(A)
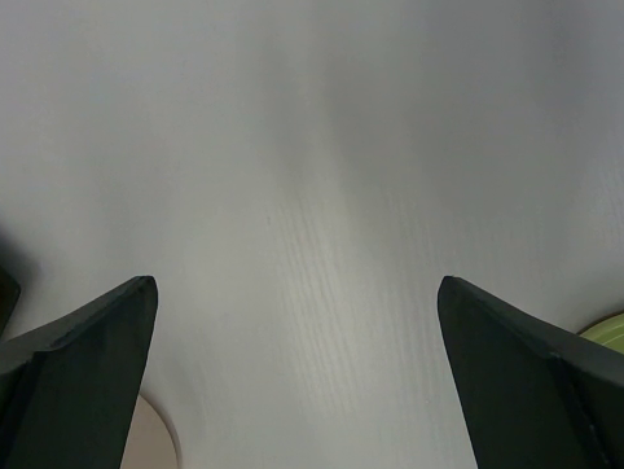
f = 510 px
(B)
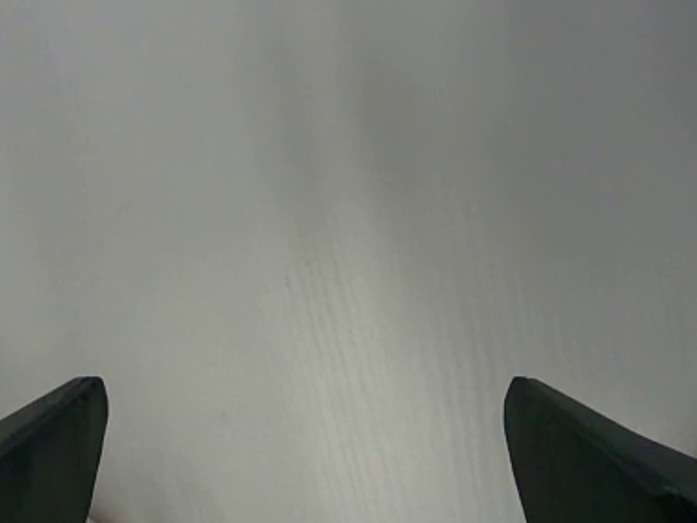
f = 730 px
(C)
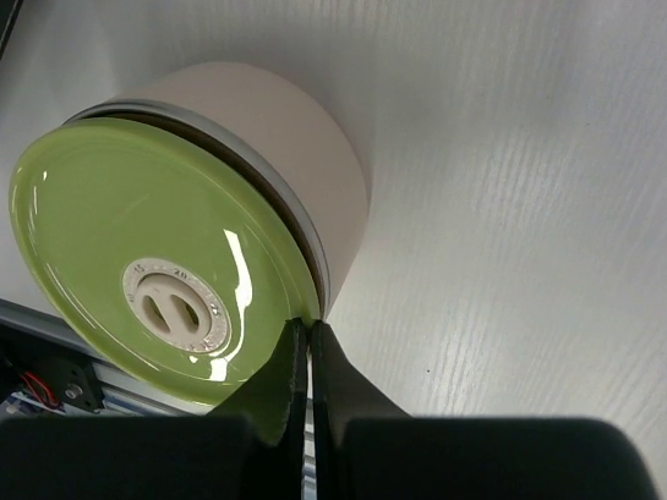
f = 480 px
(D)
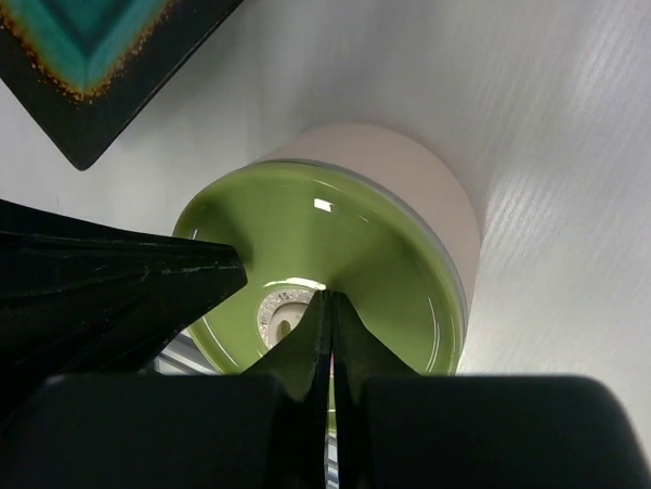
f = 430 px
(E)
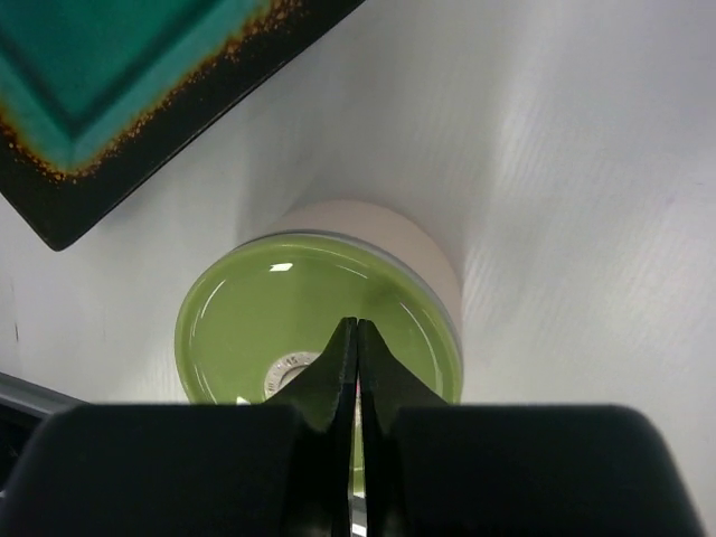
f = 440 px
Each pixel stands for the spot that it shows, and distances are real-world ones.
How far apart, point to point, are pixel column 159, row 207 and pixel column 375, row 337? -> It's about 6.7in.
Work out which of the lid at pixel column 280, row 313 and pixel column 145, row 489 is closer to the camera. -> The closer one is pixel column 145, row 489.
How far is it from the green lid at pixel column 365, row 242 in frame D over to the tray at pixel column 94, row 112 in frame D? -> Straight line: 6.8in.
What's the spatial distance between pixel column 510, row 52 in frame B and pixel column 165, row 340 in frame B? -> approx 7.1in
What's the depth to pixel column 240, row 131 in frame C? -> Looks like 5.6in.
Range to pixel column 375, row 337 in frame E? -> Close to 4.9in.
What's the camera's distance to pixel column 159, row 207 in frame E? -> 9.3in from the camera.
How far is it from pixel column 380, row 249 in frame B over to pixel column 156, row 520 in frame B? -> 6.7in or so.
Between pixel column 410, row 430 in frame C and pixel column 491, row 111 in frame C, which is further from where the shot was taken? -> The farther one is pixel column 491, row 111 in frame C.
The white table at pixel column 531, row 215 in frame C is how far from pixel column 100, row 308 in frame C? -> Estimated: 6.6in.
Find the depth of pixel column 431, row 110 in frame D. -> The depth is 6.8in.
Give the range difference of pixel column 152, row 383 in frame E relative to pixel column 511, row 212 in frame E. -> Approximately 3.6in.
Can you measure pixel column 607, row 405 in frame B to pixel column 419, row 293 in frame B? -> Straight line: 3.0in.
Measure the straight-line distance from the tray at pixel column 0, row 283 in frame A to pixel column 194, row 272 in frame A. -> About 5.6in apart.
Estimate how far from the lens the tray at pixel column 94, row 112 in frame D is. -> Around 8.7in.
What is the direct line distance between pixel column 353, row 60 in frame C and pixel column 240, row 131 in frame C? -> It's about 2.3in.
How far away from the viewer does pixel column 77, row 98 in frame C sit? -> Approximately 8.8in.
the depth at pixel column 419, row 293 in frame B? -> 10.7in or so.
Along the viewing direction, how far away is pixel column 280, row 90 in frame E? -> It's roughly 7.9in from the lens.
